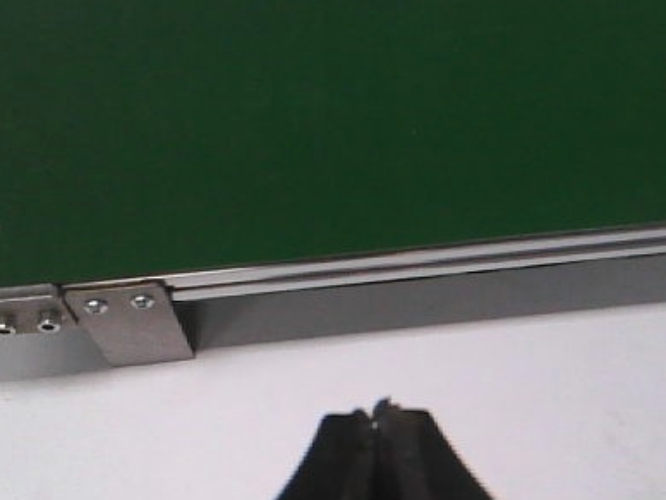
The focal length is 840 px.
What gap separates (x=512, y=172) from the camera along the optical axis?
31.3cm

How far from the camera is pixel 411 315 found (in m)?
0.364

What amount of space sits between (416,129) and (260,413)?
0.130m

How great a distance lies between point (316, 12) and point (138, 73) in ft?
0.250

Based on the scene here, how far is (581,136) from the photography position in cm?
32.0

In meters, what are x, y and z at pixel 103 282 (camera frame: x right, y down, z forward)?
(-0.078, 0.011, 0.294)

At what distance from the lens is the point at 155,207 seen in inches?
12.14

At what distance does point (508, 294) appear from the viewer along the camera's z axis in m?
0.368

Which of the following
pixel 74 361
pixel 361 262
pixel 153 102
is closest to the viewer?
pixel 361 262

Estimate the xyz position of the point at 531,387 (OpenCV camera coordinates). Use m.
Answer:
(0.083, 0.057, 0.348)

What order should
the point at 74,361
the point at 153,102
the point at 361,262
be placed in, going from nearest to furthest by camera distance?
the point at 361,262 < the point at 153,102 < the point at 74,361

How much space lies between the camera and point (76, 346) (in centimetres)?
35.9

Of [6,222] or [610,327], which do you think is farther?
[610,327]

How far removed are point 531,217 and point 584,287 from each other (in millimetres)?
83

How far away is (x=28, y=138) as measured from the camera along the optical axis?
32.4 centimetres

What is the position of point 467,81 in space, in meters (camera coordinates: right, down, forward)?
(0.053, -0.066, 0.334)

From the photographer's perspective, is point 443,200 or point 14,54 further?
point 14,54

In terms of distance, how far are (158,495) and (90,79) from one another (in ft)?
0.536

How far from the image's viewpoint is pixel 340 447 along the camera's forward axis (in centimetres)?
9.7

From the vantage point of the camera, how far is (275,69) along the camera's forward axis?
1.112 ft

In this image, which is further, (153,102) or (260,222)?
(153,102)

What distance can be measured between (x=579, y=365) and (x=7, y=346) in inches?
9.42

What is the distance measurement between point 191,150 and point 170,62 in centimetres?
4.3
